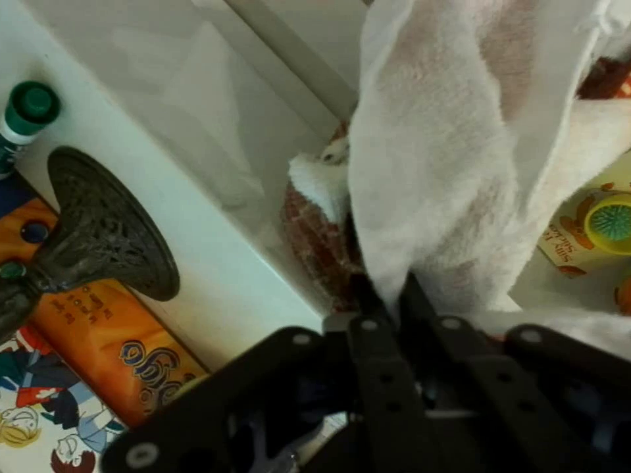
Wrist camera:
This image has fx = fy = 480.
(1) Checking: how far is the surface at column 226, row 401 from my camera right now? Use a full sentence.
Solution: The camera's distance to the surface at column 226, row 401 comes out to 9.7 cm.
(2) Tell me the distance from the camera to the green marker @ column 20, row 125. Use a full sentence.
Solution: The green marker @ column 20, row 125 sits 19.5 cm from the camera.
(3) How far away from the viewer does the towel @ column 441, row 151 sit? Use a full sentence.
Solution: Relative to the camera, the towel @ column 441, row 151 sits at a depth of 13.6 cm.
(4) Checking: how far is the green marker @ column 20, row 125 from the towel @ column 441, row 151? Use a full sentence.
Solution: The segment joining the green marker @ column 20, row 125 and the towel @ column 441, row 151 has a length of 16.8 cm.
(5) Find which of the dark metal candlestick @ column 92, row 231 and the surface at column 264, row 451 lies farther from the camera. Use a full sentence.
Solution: As for the dark metal candlestick @ column 92, row 231 and the surface at column 264, row 451, the farther away is the dark metal candlestick @ column 92, row 231.
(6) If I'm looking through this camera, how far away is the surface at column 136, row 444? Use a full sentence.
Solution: The camera depth at the surface at column 136, row 444 is 8.5 cm.
